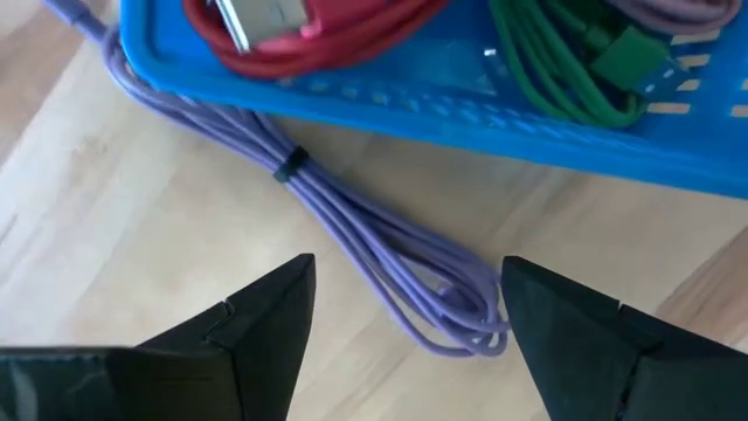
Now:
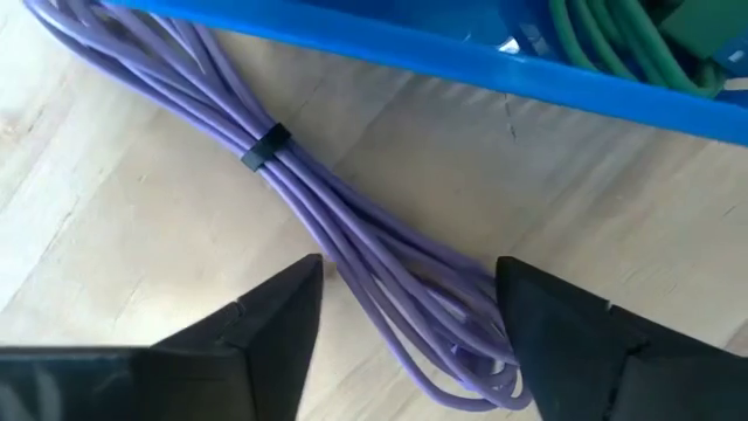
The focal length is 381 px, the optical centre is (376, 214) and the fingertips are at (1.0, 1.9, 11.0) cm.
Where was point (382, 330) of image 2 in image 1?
[385, 298]
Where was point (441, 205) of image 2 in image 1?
[426, 203]
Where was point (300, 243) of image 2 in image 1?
[314, 234]
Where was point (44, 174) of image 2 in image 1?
[116, 184]
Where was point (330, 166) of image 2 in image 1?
[339, 173]
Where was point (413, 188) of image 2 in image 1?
[403, 190]
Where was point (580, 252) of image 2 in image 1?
[535, 240]
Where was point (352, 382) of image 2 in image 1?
[362, 339]
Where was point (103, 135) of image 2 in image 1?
[161, 154]
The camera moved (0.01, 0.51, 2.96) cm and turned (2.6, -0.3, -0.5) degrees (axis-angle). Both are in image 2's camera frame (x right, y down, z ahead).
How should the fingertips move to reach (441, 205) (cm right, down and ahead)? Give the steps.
In image 1: (426, 203)
Lens distortion: small
Without the rotation = (426, 203) rotated by (-2.6, 0.3, 0.5) degrees = (428, 221)
Disparity in y = 221 - 205 = 16 px
Pixels from centre = 221 - 214 = 7 px
Depth = (focal length * move down - pixels from centre * move ahead) / disparity = (381 * 0.51 - 7 * 2.96) / 16 = (194.31 - 20.72) / 16 = 173.59 / 16 = 10.8 cm
Right of the camera = (x - centre x) * depth / focal length = (441 - 376) * 10.8 / 381 = 1.8 cm
Down from the camera = (y - centre y) * depth / focal length = (205 - 214) * 10.8 / 381 = -0.3 cm
From the fingertips = (right, down, depth) - fingertips = (1.8, -0.3, 10.8) - (1.0, 1.9, 11.0) = (0.8, -2.2, -0.2) cm
Between the fingers? no
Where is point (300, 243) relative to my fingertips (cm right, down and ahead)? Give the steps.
In image 1: (314, 234)
Lens distortion: small
Without the rotation = (314, 234) rotated by (-2.6, 0.3, 0.5) degrees = (316, 251)
Disparity in x = 316 - 300 = 16 px
Pixels from centre = 316 - 376 = -60 px
Depth = (focal length * move right - pixels from centre * move ahead) / disparity = (381 * 0.01 - (-60) * 2.96) / 16 = (3.81 - (-177.6)) / 16 = 181.41 / 16 = 11.3 cm
Right of the camera = (x - centre x) * depth / focal length = (300 - 376) * 11.3 / 381 = -2.3 cm
Down from the camera = (y - centre y) * depth / focal length = (243 - 214) * 11.3 / 381 = 0.9 cm
From the fingertips = (right, down, depth) - fingertips = (-2.3, 0.9, 11.3) - (1.0, 1.9, 11.0) = (-3.3, -1.0, 0.3) cm
Between the fingers? maybe
